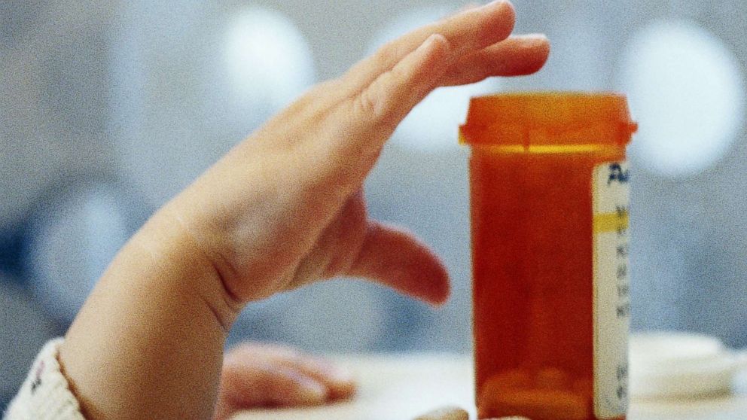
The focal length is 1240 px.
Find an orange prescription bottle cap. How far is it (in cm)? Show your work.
Pixel: (548, 120)
Endpoints: (459, 128), (635, 123)
Apparent size = √((635 - 459)² + (128 - 123)²) = 176 px
Real size ≈ 4.0 cm
Distance from the camera = focal length × real size / apparent size = 1240 × 4.0 / 176 = 28.2 cm
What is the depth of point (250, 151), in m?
0.293
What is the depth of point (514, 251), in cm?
28.4
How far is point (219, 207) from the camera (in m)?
0.287
